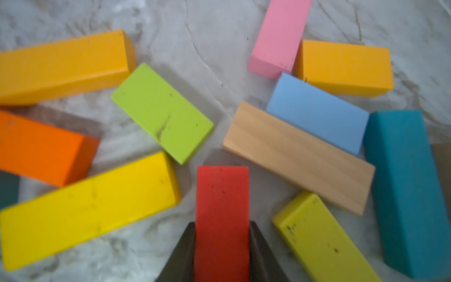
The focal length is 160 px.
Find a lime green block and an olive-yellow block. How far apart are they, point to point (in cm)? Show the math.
Lime green block: at (162, 113), depth ~ 9.5 cm
Olive-yellow block: at (322, 239), depth ~ 8.6 cm
Gap in the image plane ~ 11.2 cm
Depth gap = 9.5 - 8.6 = 0.9 cm
Distance = sqrt(gap in the image plane**2 + depth gap**2) = sqrt(11.2**2 + 0.9**2) = 11.2 cm
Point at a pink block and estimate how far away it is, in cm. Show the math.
Pixel: (277, 37)
Edges: (260, 29), (300, 42)
Span in the image = sqrt((300 - 260)**2 + (42 - 29)**2) = 42 px
Physical span ~ 2.8 cm
Distance = focal length * physical span / span in the image = 160 * 2.8 / 42 = 10.7 cm
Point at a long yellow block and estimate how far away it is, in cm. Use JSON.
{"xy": [89, 207], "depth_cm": 8.5}
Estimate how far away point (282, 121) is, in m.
0.096
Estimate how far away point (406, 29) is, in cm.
12.7
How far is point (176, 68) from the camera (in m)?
0.116
